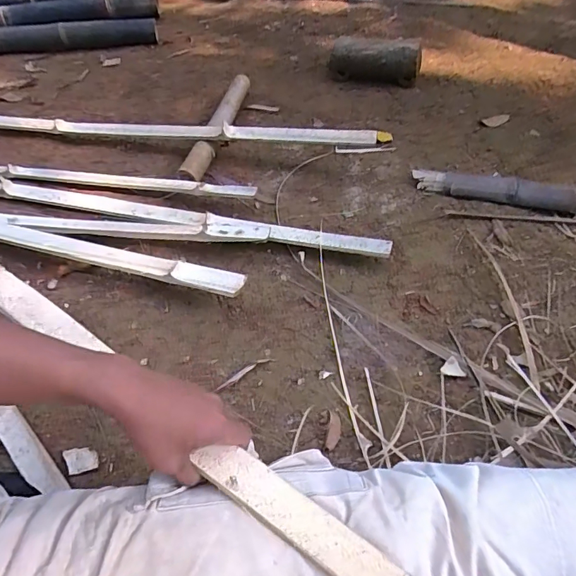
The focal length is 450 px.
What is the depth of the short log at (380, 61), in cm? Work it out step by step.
Edge pixels: (329, 56), (421, 64)
Physical size ~ 31.8 cm
Apparent size = sqrt((421 - 329)**2 + (64 - 56)**2) = 92 px
Distance = focal length * physical size / apparent size = 450 * 31.8 / 92 = 155.5 cm
